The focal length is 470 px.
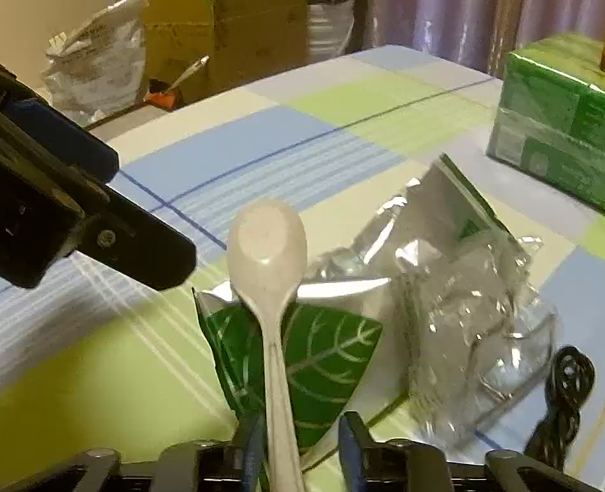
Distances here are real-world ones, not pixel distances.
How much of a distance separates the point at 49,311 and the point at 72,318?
0.64 inches

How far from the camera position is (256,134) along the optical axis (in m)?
0.388

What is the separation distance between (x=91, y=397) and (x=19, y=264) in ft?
0.459

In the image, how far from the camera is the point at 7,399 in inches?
7.35

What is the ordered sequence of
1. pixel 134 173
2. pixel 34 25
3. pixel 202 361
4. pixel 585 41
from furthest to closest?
1. pixel 34 25
2. pixel 585 41
3. pixel 134 173
4. pixel 202 361

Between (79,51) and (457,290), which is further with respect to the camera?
(79,51)

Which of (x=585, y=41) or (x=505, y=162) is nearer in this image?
(x=505, y=162)

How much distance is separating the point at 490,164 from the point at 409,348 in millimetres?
236

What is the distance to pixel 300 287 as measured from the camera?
0.166 m

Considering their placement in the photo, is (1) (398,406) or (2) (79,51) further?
(2) (79,51)

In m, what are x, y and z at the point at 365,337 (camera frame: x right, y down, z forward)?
(0.023, 0.033, 0.172)

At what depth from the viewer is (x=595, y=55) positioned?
35.2 centimetres

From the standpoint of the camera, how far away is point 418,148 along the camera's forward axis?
14.77 inches

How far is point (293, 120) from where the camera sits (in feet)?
1.344

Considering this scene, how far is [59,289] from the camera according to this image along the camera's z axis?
0.247 m

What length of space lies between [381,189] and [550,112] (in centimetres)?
14.4

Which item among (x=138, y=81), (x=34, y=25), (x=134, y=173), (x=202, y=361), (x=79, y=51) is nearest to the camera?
(x=202, y=361)

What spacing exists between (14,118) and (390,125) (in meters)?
0.315

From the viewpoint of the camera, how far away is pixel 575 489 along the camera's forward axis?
66 millimetres

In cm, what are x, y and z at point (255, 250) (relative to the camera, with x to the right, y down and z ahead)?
(-1.6, 0.2, 16.5)

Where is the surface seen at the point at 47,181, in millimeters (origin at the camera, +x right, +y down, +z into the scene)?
(-48, -14, 81)

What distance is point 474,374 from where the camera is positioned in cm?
16.3

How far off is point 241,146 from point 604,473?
0.327 meters
